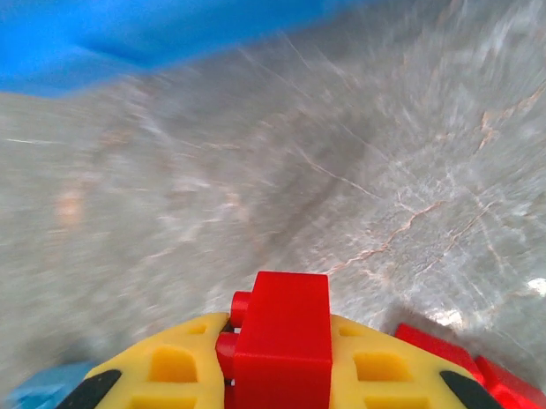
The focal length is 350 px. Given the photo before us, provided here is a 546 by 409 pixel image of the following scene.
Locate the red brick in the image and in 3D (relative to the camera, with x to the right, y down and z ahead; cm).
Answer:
[280,347], at (0.1, 2.6, 6.3)

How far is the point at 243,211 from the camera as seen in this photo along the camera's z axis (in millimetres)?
157

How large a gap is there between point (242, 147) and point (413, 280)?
0.311ft

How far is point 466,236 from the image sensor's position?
0.465ft

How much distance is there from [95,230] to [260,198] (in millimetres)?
86

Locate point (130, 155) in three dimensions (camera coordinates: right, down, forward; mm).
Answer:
(-67, -23, 162)

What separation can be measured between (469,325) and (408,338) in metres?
0.03

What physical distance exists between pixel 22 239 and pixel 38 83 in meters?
0.10

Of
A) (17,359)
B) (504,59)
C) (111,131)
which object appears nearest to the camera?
(504,59)

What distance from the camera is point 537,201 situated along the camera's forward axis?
135mm

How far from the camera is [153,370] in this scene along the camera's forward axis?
0.07 metres

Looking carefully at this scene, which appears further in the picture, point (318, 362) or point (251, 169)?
point (251, 169)

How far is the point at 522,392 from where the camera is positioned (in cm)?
13.5

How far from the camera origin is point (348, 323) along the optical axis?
85 mm

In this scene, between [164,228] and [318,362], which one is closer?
[318,362]

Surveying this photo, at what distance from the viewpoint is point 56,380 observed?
171mm

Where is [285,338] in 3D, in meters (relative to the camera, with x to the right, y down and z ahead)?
(0.002, 0.025, 0.065)

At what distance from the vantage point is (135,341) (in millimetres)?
179
